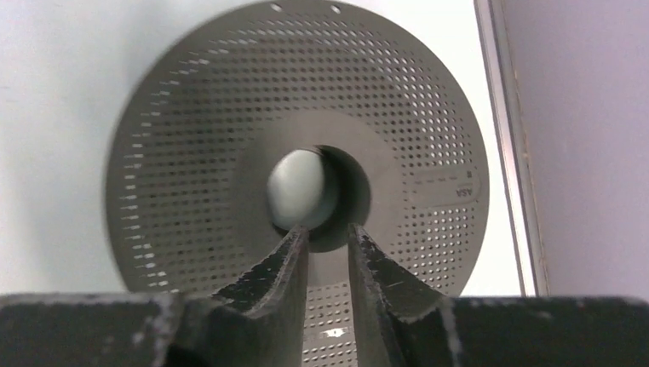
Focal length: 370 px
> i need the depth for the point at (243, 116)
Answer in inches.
~7.0 inches
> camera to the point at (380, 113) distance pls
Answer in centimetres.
~19.4 centimetres
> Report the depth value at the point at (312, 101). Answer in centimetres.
~18.4 centimetres
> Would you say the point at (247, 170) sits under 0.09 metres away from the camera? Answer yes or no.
no
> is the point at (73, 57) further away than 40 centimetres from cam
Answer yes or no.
no
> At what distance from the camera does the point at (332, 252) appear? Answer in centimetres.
~19.0 centimetres
